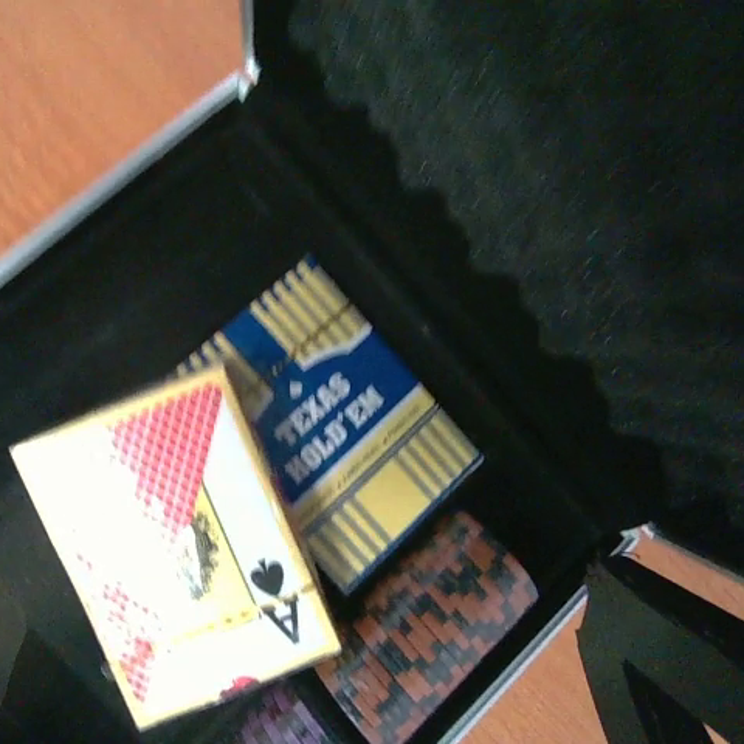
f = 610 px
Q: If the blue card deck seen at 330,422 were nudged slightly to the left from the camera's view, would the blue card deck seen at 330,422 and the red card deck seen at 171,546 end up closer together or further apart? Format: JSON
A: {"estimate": "closer together"}
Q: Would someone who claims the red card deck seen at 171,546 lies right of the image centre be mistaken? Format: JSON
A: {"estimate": "yes"}
